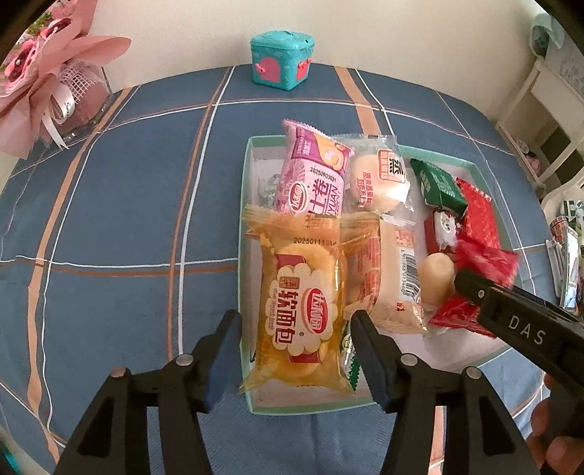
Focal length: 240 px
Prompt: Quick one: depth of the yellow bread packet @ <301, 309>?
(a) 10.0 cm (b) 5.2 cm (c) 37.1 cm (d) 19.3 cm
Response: (a) 10.0 cm

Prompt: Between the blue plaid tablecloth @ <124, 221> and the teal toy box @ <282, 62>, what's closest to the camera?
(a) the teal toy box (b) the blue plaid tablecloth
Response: (b) the blue plaid tablecloth

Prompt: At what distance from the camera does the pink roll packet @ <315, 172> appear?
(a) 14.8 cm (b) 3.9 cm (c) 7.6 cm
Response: (a) 14.8 cm

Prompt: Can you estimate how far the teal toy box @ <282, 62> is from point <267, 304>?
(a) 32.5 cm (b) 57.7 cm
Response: (a) 32.5 cm

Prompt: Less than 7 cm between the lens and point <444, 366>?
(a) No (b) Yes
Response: (a) No

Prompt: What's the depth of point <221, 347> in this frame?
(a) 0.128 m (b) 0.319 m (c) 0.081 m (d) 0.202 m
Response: (c) 0.081 m

